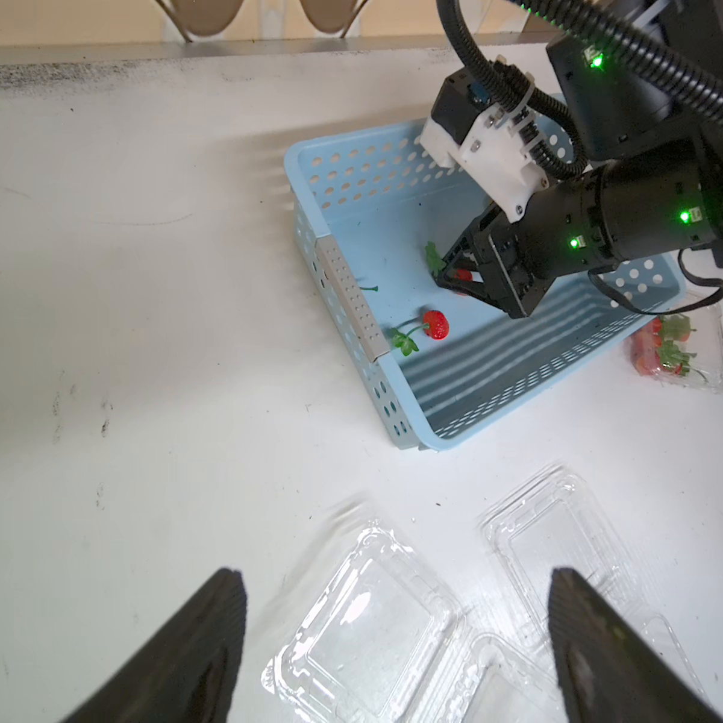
Query: Q: how far are the fingertips from the red strawberry @ (433, 320)?
Result: approx. 10.4 inches
Query: What lateral and vertical jog brings the TCP onto the line toward the light blue perforated basket @ (377, 202)?
Result: left 0.7 inches, up 1.6 inches
Query: What's the remaining forward stroke to the light blue perforated basket @ (377, 202)?
Result: approx. 12.8 inches
